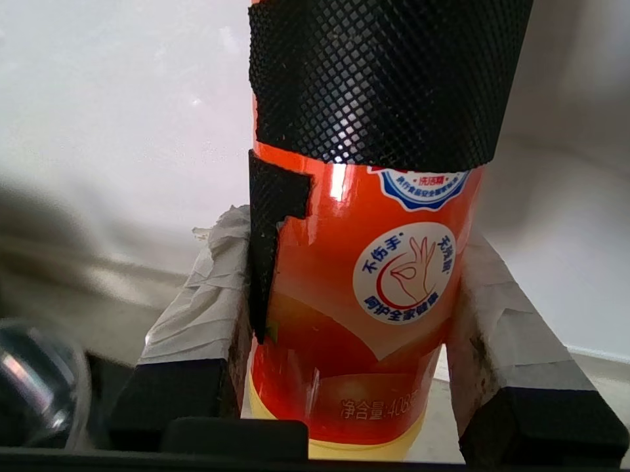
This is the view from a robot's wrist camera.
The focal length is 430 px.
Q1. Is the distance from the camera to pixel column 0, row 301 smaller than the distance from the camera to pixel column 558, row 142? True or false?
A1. False.

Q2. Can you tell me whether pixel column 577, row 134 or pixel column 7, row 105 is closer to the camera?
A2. pixel column 577, row 134

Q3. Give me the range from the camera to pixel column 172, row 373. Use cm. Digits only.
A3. 8.1

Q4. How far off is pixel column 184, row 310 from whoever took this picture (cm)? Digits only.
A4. 9.6

